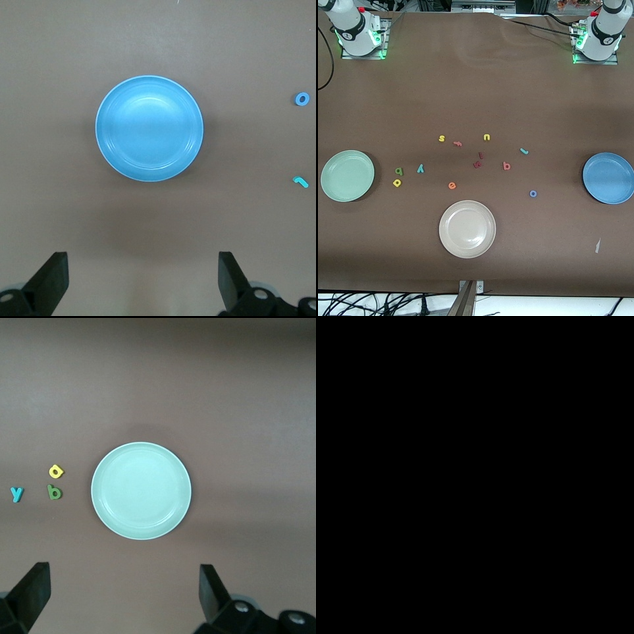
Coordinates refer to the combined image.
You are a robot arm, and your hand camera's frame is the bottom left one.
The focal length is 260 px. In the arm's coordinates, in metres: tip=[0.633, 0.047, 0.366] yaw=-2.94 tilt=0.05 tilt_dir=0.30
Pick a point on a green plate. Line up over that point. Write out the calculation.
Green plate: at (141, 490)
Spot straight below the gripper: (146, 484)
Gap right in the image ≈ -0.011 m
Gap up in the image ≈ -0.012 m
Image right, in the arm's axes = (cos(yaw), sin(yaw)) = (cos(-2.94), sin(-2.94)) = (-0.980, -0.200)
Image up, in the arm's axes = (-sin(yaw), cos(yaw)) = (0.200, -0.980)
Move = gap right * image right + gap up * image up = -0.011 * (-0.980, -0.200) + (-0.012) * (0.200, -0.980) = (0.008, 0.014) m
Goal = tip + move = (0.633, 0.047) + (0.008, 0.014) = (0.641, 0.061) m
Length of the move = sqrt(0.008^2 + 0.014^2) = 0.016 m
Lined up to begin with (within 0.02 m)? 0.016 < 0.02, so yes
